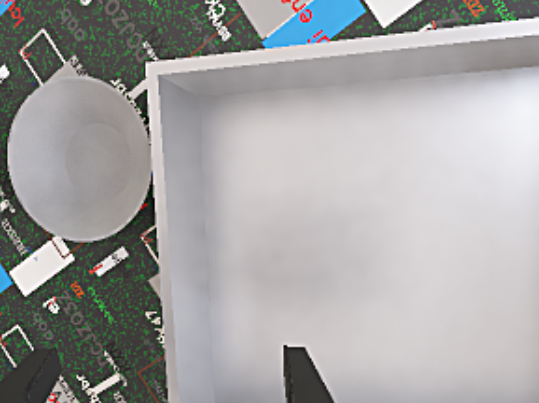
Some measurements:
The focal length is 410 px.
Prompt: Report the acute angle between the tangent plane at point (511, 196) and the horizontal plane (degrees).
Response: 0°

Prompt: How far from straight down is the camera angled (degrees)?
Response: 11°

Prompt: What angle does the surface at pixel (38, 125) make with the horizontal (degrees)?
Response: 45°

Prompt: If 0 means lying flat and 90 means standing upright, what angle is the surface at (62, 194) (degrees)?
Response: 45°

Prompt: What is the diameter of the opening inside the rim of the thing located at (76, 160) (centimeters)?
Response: 10 centimeters

